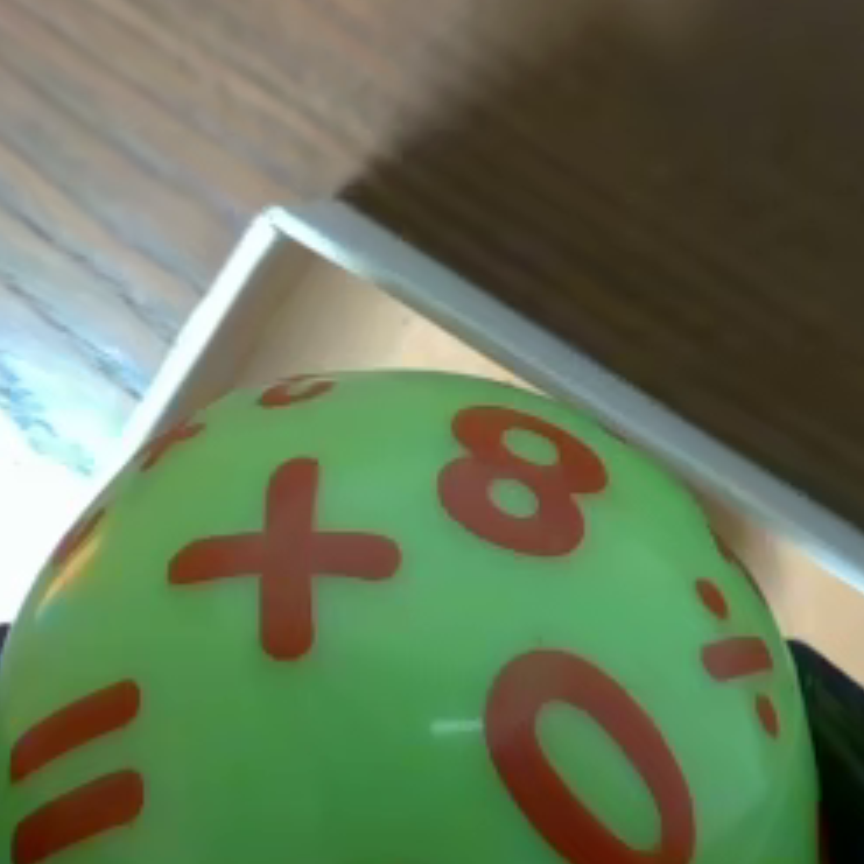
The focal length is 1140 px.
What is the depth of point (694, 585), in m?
0.08
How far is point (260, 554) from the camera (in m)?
0.07
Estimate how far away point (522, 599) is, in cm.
6.9
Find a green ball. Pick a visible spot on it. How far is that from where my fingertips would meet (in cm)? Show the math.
Where the fingertips would meet: at (389, 723), depth ≈ 9.5 cm
Green ball: at (397, 708), depth ≈ 6.4 cm
Ahead = object depth - fingertip depth = 6.4 - 9.5 = -3.1 cm
Right of the fingertips ≈ 0.0 cm
Down from the fingertips ≈ -1.2 cm
Straight-line distance = sqrt(ahead^2 + right^2 + down^2) = sqrt((-3.1)^2 + 0.0^2 + (-1.2)^2) = 3.3 cm
